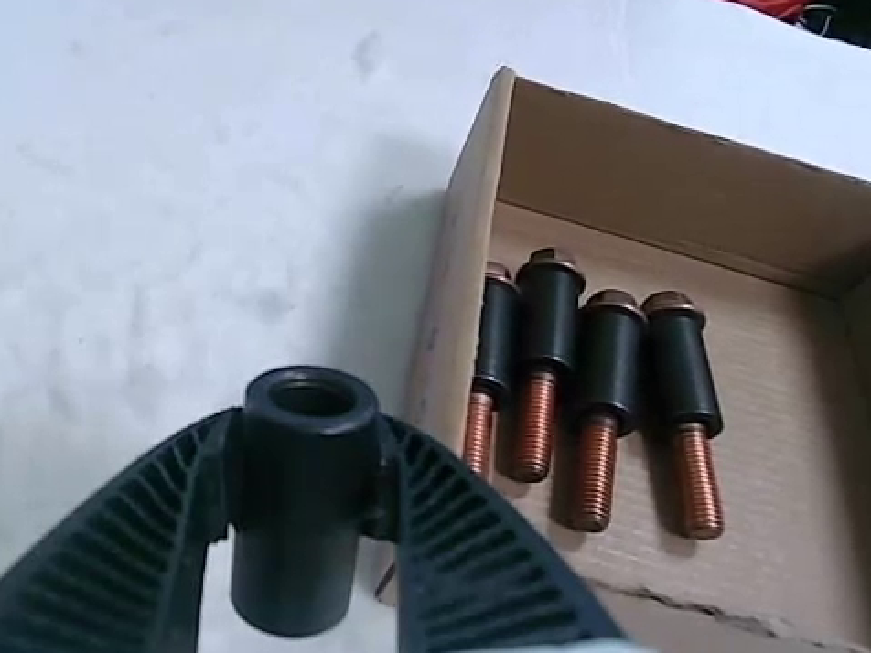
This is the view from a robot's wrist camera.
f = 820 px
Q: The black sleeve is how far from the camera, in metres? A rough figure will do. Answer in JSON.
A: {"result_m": 0.12}
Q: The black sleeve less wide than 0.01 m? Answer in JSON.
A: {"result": false}
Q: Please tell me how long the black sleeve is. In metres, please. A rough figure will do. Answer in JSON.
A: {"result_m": 0.04}
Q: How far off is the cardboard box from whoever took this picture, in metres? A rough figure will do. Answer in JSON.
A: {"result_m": 0.21}
